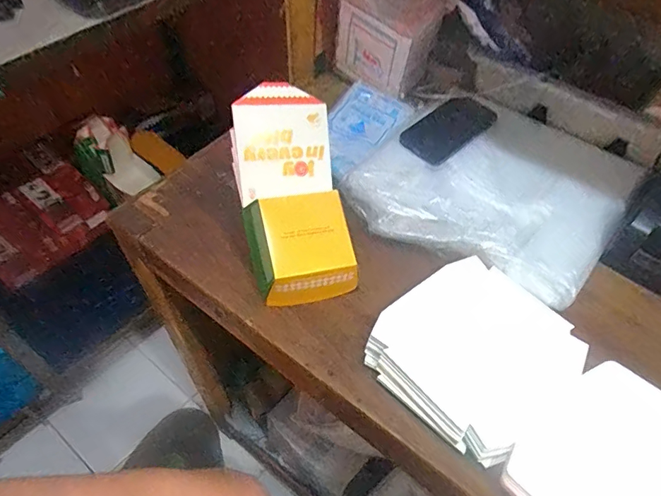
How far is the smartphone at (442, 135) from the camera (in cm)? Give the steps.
Edge pixels: (412, 154), (481, 103)
True size across the line of sight ≈ 12.6 cm
Size in pixels = √((481 - 412)² + (154 - 103)²) = 86 px
Focal length ≈ 460 px
Distance from the camera = focal length · true size / size in pixels = 460 · 12.6 / 86 = 67.4 cm
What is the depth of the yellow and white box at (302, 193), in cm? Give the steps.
Edge pixels: (269, 81), (312, 303)
True size across the line of sight ≈ 26.0 cm
Size in pixels = √((312 - 269)² + (303 - 81)²) = 226 px
Distance from the camera = focal length · true size / size in pixels = 460 · 26.0 / 226 = 52.9 cm
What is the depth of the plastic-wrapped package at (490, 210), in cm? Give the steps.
Edge pixels: (374, 150), (605, 248)
True size across the line of sight ≈ 33.4 cm
Size in pixels = √((605 - 374)² + (248 - 150)²) = 251 px
Distance from the camera = focal length · true size / size in pixels = 460 · 33.4 / 251 = 61.2 cm
